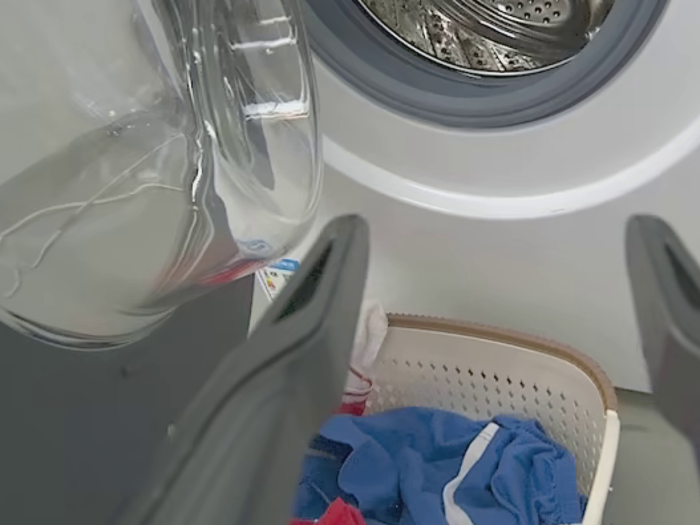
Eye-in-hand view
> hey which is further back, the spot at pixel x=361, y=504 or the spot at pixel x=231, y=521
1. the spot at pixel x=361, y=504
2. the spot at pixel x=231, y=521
1.
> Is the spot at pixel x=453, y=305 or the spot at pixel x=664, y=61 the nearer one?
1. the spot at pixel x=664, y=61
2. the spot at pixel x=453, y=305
1.
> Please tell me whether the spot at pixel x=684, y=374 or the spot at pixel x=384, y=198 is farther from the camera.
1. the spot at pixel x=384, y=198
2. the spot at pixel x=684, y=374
1.
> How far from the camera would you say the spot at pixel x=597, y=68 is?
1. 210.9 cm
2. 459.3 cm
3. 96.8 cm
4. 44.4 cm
4.
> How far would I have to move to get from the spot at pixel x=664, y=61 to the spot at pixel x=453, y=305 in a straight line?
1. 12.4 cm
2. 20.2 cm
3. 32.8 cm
3.
